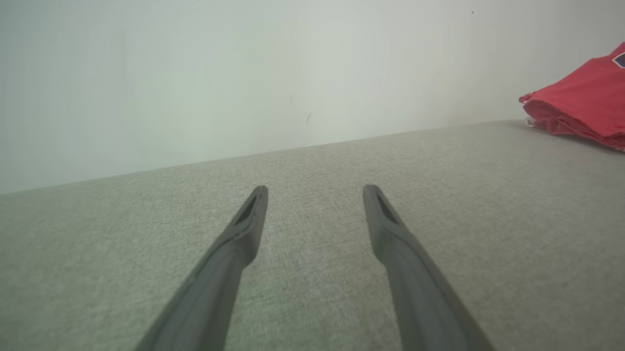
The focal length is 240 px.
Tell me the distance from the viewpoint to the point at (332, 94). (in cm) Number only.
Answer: 48.1
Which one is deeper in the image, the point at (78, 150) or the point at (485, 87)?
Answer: point at (485, 87)
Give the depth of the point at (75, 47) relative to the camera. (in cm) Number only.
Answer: 30.5
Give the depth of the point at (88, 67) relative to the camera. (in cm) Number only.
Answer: 32.1
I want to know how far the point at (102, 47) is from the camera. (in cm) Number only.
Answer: 31.7
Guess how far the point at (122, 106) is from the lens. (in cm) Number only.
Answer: 36.0
